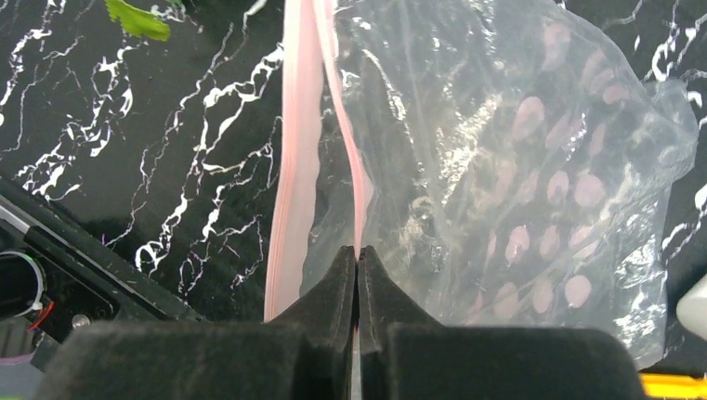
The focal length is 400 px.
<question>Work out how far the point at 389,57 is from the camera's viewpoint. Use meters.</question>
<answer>Looks like 0.34 meters.</answer>
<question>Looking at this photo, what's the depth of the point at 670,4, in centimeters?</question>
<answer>Roughly 31 centimeters from the viewpoint.</answer>
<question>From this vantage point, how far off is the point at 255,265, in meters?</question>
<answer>It's 0.38 meters away.</answer>
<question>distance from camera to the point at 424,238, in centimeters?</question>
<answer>Close to 35 centimeters.</answer>
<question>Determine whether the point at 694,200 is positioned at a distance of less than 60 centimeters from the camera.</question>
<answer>yes</answer>
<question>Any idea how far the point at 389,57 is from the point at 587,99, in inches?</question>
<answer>Roughly 6 inches in a straight line.</answer>
